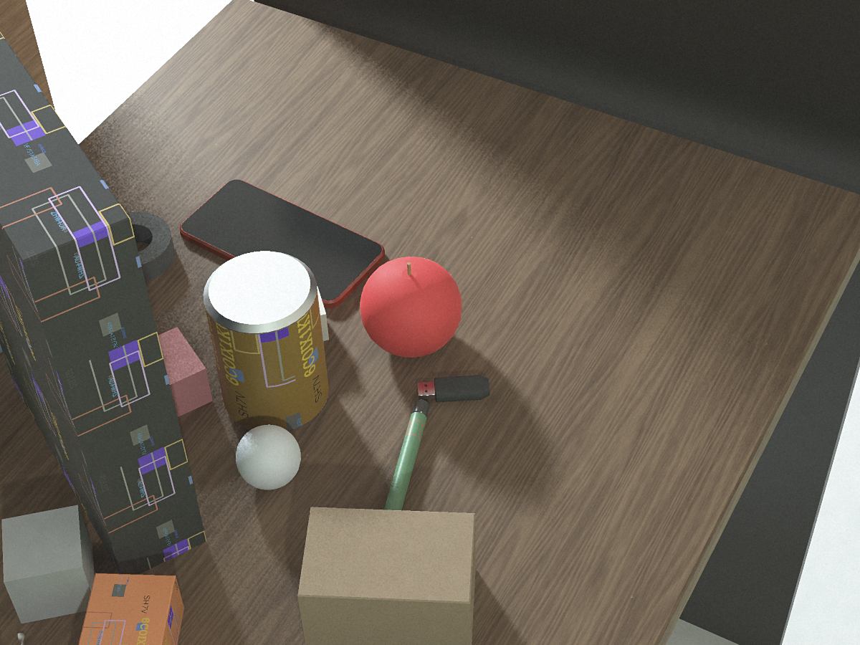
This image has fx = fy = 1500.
Give me the range from the camera to the phone at (284, 231). I need it in m. No need to be exact.

1.16 m

At what distance from the camera does point (405, 595) appear? I need it in m. No need to be exact.

0.87 m

Is the block at (47, 563) at less than 2 m from the camera? (yes/no)

yes

